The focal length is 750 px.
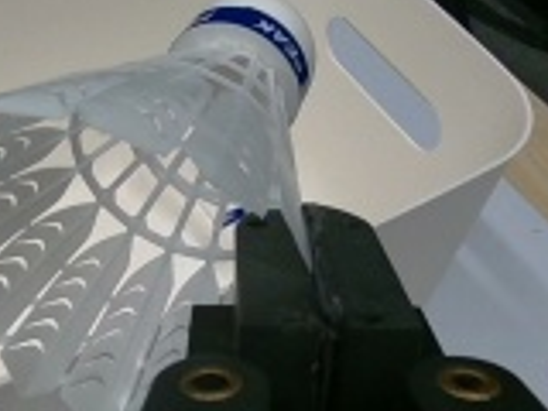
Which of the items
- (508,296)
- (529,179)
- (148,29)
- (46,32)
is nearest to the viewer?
(46,32)

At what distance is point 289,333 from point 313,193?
0.318 meters

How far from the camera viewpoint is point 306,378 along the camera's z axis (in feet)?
0.264

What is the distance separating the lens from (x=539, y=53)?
1628mm

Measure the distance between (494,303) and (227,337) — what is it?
32.7cm

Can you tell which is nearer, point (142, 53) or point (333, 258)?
point (333, 258)

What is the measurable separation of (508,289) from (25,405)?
0.279 meters

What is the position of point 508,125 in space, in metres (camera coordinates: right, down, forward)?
(0.083, -0.029, 0.271)

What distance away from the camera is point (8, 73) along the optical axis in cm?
32.9

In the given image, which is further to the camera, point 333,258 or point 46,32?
point 46,32

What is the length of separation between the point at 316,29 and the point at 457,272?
14.7cm

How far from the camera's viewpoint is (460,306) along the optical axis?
0.384 metres

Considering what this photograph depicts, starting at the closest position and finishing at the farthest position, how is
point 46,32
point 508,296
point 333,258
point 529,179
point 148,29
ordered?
1. point 333,258
2. point 46,32
3. point 148,29
4. point 508,296
5. point 529,179

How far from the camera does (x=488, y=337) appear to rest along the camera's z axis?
1.227 feet

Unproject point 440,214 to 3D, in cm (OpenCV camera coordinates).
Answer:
(5.4, 0.3, 24.6)

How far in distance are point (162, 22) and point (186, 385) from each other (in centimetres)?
30.9

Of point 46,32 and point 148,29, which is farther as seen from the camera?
point 148,29

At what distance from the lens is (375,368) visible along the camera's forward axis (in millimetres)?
79

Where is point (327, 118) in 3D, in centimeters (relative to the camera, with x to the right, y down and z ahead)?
(2.6, -4.3, 37.2)

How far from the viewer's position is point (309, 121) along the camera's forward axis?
38.2 cm

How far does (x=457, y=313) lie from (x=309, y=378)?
315mm

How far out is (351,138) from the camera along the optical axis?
1.181ft

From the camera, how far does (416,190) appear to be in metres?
0.331
